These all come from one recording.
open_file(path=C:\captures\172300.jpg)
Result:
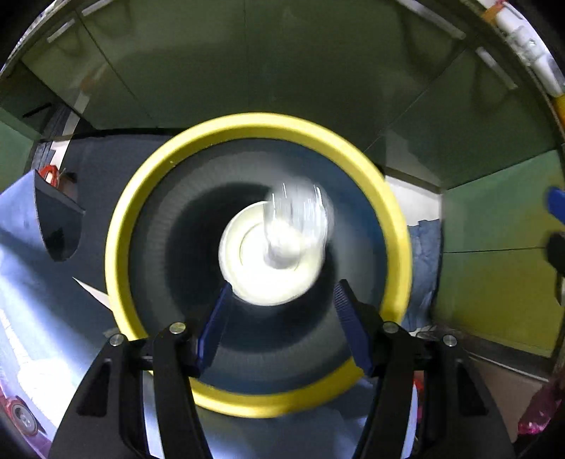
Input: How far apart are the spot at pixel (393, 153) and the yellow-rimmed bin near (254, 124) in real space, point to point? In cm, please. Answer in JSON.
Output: {"value_cm": 69.1}
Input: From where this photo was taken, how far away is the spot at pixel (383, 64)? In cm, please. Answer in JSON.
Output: {"value_cm": 31.2}
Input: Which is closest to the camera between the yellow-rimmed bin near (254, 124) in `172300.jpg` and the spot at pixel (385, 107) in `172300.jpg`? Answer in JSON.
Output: {"value": "yellow-rimmed bin near (254, 124) in `172300.jpg`"}
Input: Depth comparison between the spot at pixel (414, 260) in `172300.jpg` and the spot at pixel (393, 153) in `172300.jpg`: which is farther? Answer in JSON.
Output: {"value": "spot at pixel (414, 260) in `172300.jpg`"}
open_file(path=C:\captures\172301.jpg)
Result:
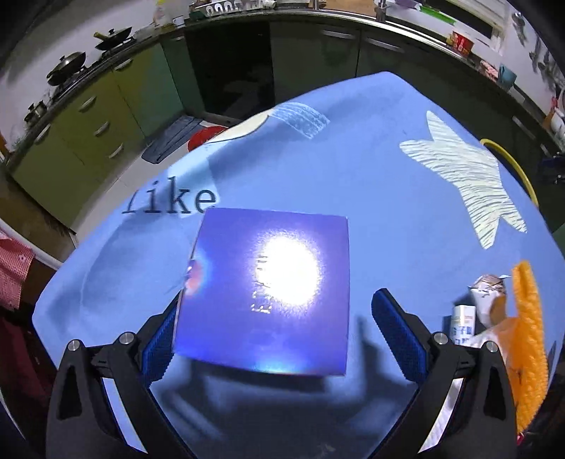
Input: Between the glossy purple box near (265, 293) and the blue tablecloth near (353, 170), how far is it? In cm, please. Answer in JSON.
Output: {"value_cm": 14.6}
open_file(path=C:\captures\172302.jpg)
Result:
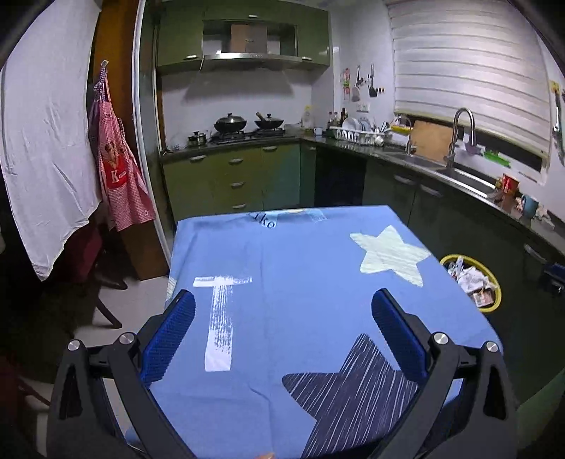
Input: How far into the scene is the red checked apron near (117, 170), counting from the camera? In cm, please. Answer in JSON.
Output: {"value_cm": 89.7}
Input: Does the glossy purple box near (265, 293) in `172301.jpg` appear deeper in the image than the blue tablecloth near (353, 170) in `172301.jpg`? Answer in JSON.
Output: {"value": false}
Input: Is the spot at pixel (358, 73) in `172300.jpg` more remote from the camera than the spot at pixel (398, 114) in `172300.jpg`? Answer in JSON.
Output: {"value": false}
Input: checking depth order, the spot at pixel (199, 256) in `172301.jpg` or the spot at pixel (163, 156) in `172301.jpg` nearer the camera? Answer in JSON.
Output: {"value": "spot at pixel (199, 256) in `172301.jpg`"}
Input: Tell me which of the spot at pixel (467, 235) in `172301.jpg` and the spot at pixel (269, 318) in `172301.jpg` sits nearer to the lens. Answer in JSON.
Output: {"value": "spot at pixel (269, 318) in `172301.jpg`"}
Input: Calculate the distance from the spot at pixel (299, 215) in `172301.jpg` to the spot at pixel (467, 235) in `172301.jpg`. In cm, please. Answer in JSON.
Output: {"value_cm": 17.5}
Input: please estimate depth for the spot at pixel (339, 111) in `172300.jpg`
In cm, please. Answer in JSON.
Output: {"value_cm": 52.4}
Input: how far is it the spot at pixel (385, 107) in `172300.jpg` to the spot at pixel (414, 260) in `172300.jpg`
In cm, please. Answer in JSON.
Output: {"value_cm": 66.7}
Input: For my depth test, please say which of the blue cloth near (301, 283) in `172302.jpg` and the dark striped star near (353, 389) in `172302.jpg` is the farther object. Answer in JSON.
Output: {"value": "blue cloth"}
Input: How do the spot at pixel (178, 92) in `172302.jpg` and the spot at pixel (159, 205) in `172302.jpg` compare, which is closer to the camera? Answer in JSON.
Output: {"value": "spot at pixel (159, 205) in `172302.jpg`"}
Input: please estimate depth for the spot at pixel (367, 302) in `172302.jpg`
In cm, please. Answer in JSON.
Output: {"value_cm": 34.5}
